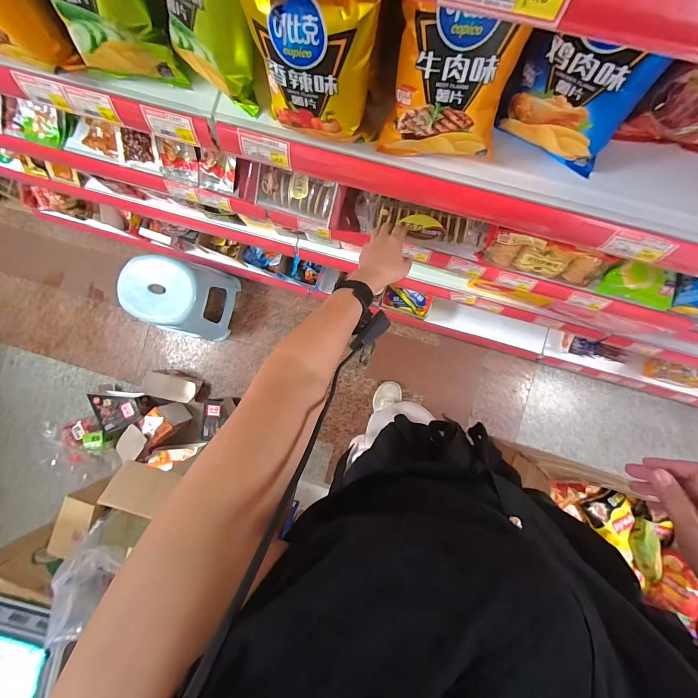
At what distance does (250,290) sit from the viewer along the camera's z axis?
133.2cm

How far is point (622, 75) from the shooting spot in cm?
28.3

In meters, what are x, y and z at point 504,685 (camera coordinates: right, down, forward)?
(0.065, 0.141, 0.135)

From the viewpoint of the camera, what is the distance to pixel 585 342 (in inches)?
41.56

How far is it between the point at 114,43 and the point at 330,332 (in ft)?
1.38

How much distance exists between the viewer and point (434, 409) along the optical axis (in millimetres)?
1315

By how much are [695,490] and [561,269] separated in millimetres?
404

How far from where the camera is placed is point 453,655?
13.7 cm

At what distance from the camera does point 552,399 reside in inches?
49.22

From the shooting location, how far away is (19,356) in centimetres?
140.6

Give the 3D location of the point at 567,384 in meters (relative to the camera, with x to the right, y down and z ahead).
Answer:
(0.845, 0.139, 1.249)

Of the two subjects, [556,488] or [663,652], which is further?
[556,488]

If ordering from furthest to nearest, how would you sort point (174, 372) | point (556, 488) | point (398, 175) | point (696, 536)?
point (174, 372)
point (556, 488)
point (398, 175)
point (696, 536)

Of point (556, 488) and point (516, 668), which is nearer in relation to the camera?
point (516, 668)

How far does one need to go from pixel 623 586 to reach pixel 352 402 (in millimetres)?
1004

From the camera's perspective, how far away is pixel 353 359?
4.222 feet

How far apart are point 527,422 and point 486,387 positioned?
0.659ft

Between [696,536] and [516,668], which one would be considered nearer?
[516,668]

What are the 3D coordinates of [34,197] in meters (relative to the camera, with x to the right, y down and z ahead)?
(-1.255, -0.604, 1.293)

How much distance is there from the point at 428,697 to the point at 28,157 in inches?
55.16

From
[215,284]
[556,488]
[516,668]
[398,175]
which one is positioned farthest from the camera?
[215,284]

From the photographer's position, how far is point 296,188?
2.033 ft

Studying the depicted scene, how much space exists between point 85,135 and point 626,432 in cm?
190.5
